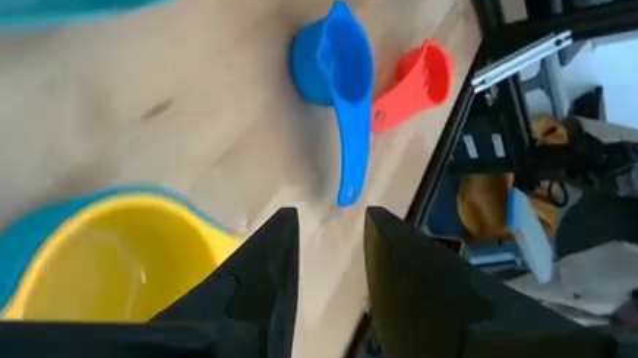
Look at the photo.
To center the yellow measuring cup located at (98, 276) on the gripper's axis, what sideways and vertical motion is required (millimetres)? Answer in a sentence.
Depth aside, aligning with the yellow measuring cup located at (98, 276) needs a move of 90 mm left and 67 mm down.
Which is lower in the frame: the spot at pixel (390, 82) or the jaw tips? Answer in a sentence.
In the frame, the jaw tips appear lower than the spot at pixel (390, 82).
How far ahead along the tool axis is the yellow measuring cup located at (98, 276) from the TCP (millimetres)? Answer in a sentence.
Looking down the gripper's axis, the fingertips are behind the yellow measuring cup located at (98, 276) by 74 mm.
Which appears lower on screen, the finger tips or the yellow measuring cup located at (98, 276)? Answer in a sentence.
In the picture, the yellow measuring cup located at (98, 276) appears lower than the finger tips.
